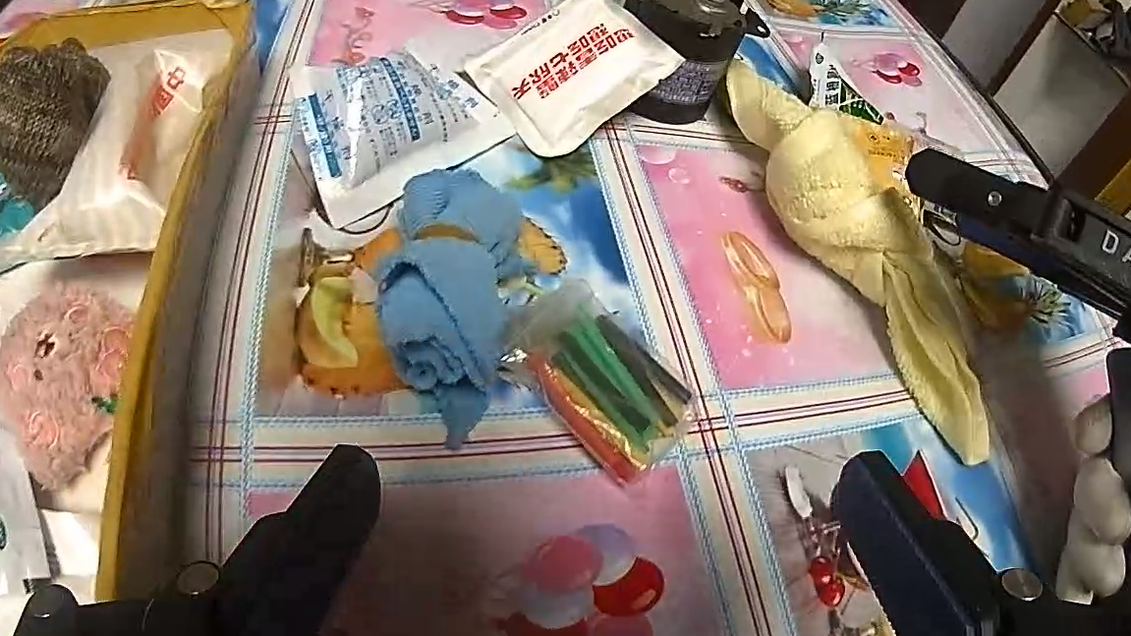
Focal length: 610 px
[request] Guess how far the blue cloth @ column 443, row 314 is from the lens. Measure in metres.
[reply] 0.15 m.
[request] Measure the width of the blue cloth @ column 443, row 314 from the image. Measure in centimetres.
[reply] Around 4 cm, I'd say.
